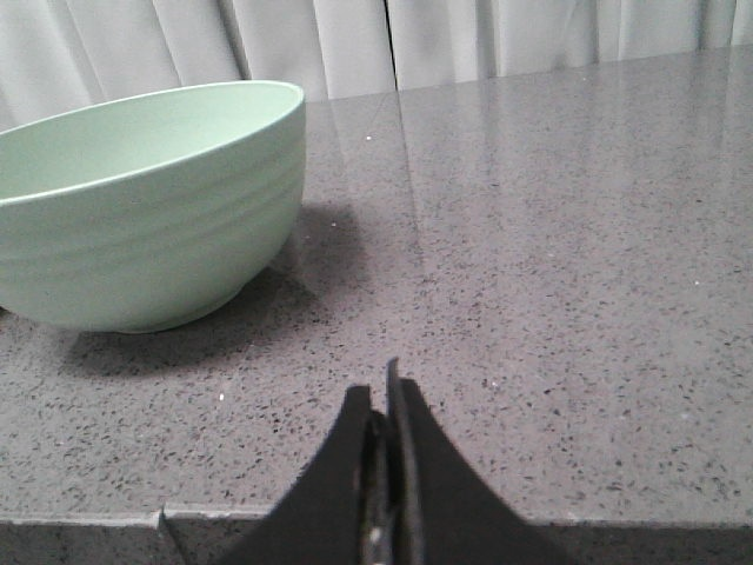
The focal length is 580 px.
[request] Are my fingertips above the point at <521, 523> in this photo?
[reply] Yes.
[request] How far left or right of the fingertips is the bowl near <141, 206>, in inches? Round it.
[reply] Roughly 4 inches left.
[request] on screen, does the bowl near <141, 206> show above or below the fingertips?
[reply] In the picture, the bowl near <141, 206> is above the fingertips.
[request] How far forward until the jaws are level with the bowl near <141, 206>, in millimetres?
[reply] Roughly 120 millimetres.
